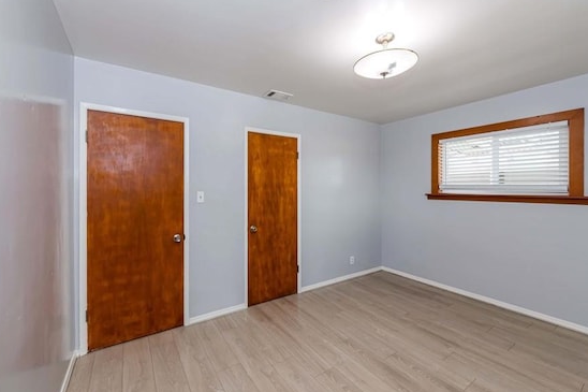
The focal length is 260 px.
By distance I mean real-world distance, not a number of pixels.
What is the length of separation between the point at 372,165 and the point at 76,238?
393cm

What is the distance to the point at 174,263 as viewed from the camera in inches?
99.8

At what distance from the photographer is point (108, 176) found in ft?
7.18

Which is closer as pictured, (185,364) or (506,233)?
(185,364)

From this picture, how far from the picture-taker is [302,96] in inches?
121

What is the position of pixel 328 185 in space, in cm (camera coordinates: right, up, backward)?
(49, 16, -381)

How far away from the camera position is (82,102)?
207cm

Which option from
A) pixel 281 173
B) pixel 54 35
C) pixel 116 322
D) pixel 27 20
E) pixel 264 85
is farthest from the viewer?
pixel 281 173

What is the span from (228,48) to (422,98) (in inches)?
92.9

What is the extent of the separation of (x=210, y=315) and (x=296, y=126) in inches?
96.1

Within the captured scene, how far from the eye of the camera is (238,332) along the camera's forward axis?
8.35 ft

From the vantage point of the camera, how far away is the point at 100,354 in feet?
7.05

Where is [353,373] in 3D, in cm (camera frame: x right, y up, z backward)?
(44, -132, -204)

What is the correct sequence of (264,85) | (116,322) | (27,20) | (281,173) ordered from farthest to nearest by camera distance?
(281,173)
(264,85)
(116,322)
(27,20)

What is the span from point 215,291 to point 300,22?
8.49ft

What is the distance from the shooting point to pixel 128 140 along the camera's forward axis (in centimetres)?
226

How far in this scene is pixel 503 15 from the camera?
5.47ft

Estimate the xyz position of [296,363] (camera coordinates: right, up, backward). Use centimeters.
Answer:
(2, -132, -213)

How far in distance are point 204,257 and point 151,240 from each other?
549mm

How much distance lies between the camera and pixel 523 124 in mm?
2955

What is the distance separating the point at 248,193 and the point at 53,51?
1958 mm

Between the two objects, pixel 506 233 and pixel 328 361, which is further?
pixel 506 233

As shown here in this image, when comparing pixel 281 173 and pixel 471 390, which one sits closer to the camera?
pixel 471 390
